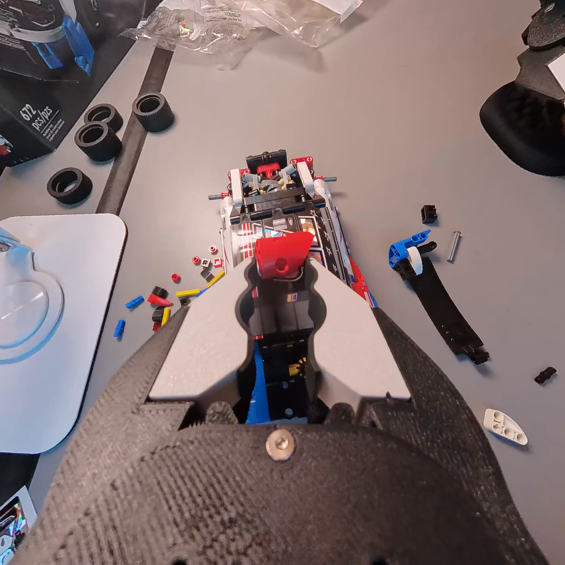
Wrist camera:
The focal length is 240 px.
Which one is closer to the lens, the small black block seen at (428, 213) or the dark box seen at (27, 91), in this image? small black block
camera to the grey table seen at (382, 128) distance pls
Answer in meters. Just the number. 0.281
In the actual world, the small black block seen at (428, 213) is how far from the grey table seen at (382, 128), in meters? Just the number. 0.128
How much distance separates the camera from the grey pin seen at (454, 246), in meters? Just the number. 0.221
